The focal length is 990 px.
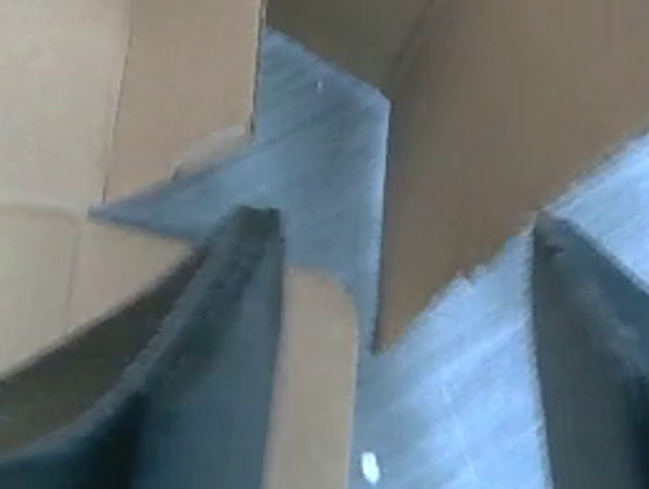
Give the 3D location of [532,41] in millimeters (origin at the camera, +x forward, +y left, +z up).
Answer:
(143, -31, 30)

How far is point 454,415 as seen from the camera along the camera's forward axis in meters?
0.22

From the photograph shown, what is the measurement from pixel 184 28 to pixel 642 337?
122 mm

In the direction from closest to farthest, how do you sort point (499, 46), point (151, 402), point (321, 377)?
point (151, 402) < point (499, 46) < point (321, 377)

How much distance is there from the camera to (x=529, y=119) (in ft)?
0.47

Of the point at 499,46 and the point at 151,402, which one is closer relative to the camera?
the point at 151,402

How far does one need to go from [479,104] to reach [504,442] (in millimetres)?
87

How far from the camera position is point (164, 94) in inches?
7.52

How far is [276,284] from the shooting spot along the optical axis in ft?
0.48

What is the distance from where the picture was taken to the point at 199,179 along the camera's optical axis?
0.21 metres

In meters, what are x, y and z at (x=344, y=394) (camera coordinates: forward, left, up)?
(0.209, -0.005, -0.031)

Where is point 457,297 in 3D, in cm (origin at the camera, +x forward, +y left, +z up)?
(22.1, -3.0, -1.2)

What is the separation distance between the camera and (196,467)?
0.315ft

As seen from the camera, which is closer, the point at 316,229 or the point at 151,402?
the point at 151,402

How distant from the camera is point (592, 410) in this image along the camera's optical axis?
9.9cm

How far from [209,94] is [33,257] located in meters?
0.06

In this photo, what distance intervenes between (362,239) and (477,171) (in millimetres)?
60

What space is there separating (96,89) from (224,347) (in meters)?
0.12

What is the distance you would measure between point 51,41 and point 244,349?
4.70 inches

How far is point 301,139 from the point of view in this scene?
22.0 cm

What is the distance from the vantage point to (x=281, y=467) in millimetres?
202

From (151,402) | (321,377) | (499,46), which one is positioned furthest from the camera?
(321,377)
